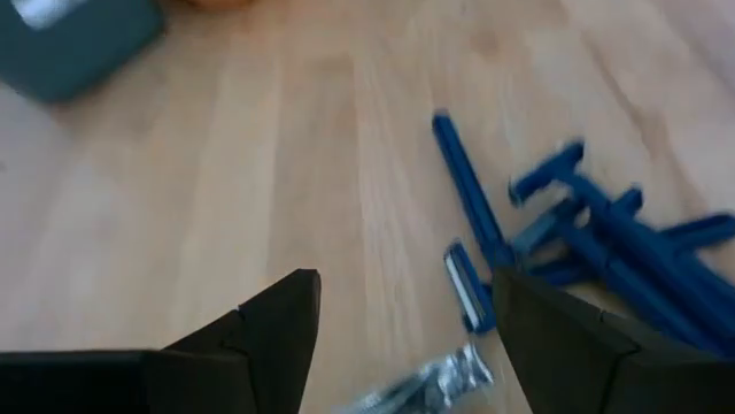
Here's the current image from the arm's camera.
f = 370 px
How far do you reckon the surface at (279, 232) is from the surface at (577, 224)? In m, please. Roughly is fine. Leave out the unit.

0.13

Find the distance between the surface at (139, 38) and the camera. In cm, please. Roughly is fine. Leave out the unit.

29

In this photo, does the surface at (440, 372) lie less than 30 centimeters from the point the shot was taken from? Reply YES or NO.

YES.

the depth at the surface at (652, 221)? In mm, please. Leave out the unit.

156

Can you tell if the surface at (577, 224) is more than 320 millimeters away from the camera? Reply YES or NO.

NO.

